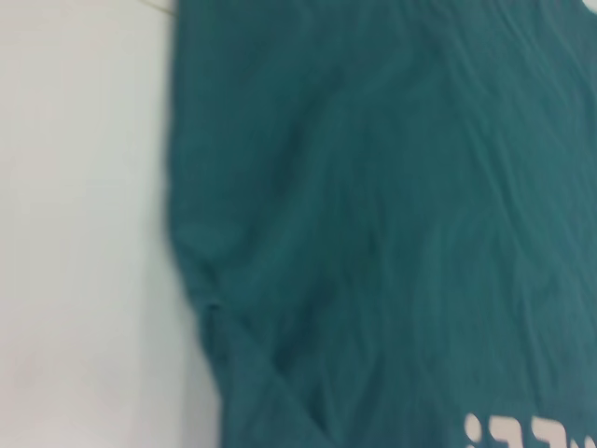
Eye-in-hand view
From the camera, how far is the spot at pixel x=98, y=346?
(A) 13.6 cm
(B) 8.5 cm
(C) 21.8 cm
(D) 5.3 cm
(C) 21.8 cm
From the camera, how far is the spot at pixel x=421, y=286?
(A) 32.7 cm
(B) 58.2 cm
(A) 32.7 cm
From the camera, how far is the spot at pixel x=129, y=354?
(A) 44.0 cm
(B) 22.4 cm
(B) 22.4 cm
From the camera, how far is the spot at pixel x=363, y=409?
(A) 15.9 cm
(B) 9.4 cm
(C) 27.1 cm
(C) 27.1 cm
